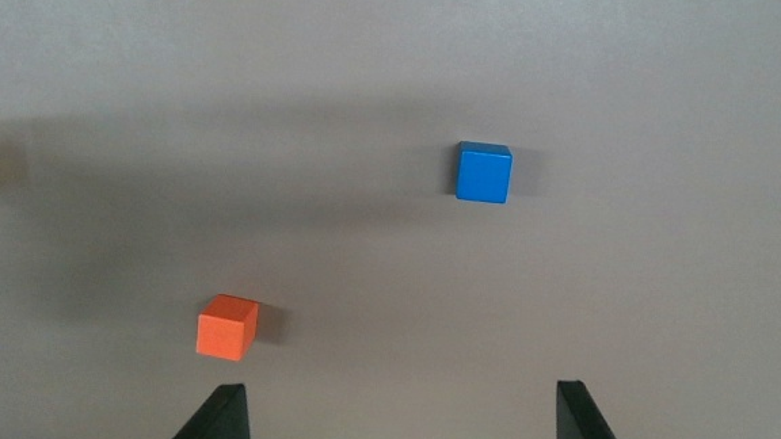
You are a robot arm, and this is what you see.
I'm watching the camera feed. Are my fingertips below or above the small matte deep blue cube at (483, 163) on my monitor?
In the image, the fingertips are below the small matte deep blue cube at (483, 163).
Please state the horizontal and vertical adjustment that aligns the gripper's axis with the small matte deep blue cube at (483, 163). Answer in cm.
Move the gripper 5.9 cm to the right and 5.5 cm up.
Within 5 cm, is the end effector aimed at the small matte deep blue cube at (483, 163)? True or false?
false
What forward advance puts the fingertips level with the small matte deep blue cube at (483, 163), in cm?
35.4 cm more.
